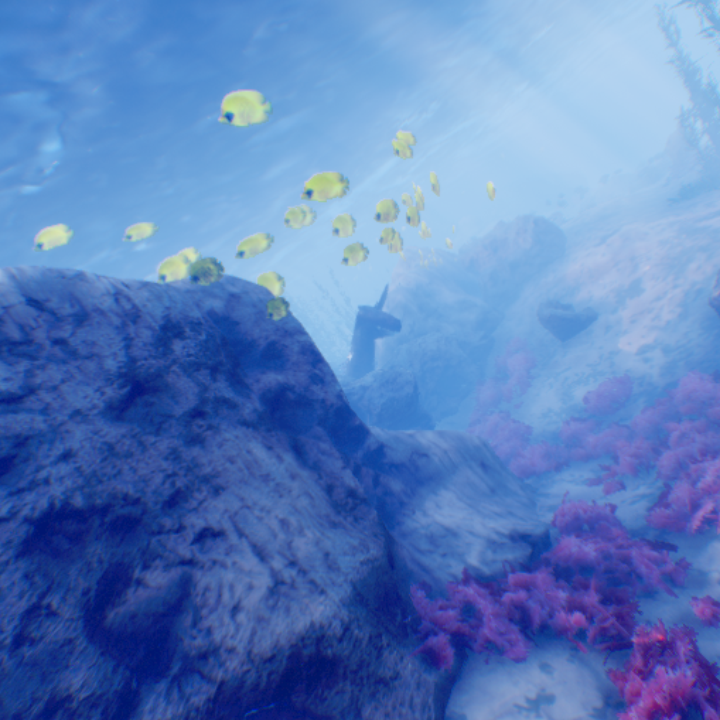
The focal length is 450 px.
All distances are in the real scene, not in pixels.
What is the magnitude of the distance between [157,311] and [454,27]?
2260cm

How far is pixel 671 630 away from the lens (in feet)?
14.4

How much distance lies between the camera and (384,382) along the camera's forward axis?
1545 centimetres

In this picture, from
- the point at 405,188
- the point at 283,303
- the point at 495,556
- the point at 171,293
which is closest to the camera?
the point at 171,293

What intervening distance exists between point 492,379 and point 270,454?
48.9 feet

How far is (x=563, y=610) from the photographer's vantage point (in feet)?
17.8

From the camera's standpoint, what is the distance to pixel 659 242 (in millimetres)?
15977

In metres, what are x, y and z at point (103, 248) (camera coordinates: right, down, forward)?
(-11.58, -5.08, 21.76)

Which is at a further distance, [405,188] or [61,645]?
[405,188]

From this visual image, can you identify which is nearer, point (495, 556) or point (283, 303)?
point (495, 556)

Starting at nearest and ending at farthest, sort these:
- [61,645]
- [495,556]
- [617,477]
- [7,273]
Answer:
[61,645], [7,273], [495,556], [617,477]

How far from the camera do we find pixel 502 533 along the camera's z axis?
24.5 feet

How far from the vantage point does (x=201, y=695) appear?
4495 mm

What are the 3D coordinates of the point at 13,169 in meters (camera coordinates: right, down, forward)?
(-9.61, -5.33, 13.56)

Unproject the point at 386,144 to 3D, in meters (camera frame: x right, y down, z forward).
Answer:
(2.08, -15.57, 33.02)

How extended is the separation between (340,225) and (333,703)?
8440 millimetres

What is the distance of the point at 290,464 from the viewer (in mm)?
6063

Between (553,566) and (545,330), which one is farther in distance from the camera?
(545,330)

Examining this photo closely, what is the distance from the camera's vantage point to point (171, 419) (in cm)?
566

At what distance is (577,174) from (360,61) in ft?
141

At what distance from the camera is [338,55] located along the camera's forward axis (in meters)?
17.8

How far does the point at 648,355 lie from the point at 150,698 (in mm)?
14134

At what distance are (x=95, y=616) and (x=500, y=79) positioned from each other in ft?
134
